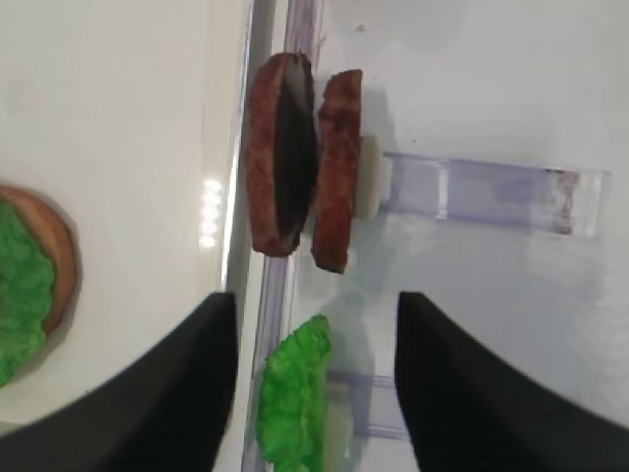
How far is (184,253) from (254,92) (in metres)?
0.126

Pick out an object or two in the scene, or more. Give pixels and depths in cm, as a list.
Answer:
- loose lettuce leaf [294, 404]: 28.1 cm

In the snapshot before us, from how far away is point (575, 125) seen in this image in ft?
0.898

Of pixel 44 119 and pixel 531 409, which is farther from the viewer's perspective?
pixel 44 119

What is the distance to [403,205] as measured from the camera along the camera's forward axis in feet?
0.922

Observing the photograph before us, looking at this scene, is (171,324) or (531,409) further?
(171,324)

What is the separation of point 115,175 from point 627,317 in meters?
0.297

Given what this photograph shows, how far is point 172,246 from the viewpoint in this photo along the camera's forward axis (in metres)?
0.287

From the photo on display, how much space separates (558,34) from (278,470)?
0.283 meters

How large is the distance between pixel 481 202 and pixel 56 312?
9.51 inches

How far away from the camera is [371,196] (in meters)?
0.238

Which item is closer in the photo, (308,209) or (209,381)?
(209,381)

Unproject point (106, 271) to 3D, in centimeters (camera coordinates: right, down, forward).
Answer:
(-11.9, 2.0, 29.0)

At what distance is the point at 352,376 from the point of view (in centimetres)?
29.0

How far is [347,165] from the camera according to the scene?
185 millimetres

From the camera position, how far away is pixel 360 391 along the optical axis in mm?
290

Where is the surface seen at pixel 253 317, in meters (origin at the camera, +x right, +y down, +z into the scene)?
(-0.035, 0.047, 0.290)

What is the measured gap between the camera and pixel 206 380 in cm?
10.0
